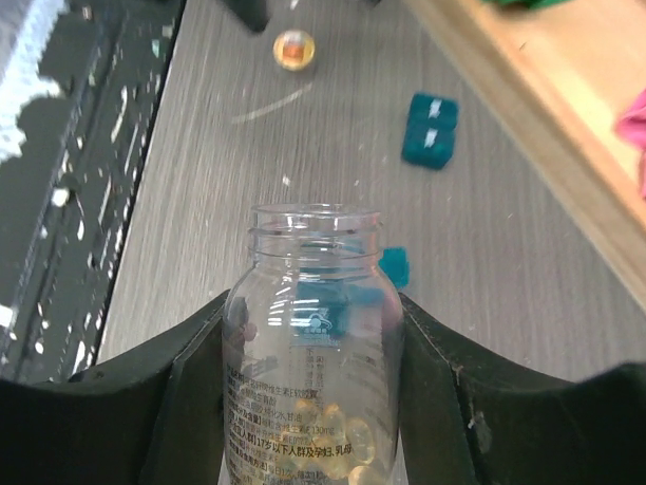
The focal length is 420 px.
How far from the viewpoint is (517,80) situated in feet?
1.10

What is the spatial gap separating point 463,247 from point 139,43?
0.33m

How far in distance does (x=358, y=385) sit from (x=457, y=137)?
1.046 feet

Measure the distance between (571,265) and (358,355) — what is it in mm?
311

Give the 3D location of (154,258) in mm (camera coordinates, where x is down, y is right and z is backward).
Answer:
(12, -127, -311)

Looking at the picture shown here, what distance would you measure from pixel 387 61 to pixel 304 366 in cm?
35.9

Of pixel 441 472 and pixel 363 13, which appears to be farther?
pixel 363 13

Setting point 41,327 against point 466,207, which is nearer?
point 41,327

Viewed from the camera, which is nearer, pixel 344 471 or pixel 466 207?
pixel 344 471

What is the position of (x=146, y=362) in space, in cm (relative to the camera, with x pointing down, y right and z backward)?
(2.4, -3.5, -8.2)

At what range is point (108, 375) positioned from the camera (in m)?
0.07

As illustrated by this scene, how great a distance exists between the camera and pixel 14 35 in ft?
1.18

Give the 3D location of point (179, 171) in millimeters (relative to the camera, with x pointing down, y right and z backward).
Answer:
(-57, -116, -335)

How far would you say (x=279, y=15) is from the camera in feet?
1.29

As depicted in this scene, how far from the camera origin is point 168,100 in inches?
13.96

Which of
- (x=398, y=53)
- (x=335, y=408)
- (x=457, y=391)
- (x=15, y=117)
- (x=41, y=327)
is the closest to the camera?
(x=457, y=391)

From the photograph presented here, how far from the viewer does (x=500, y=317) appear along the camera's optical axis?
31.9 centimetres

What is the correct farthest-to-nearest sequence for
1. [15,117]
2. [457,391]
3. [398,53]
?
[398,53] > [15,117] > [457,391]

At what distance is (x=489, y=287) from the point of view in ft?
1.07

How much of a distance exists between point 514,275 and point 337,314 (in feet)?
0.92

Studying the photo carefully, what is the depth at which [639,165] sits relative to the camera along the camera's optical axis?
1.198 ft

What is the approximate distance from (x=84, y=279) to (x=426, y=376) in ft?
0.95

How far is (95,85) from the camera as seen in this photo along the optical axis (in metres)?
0.35
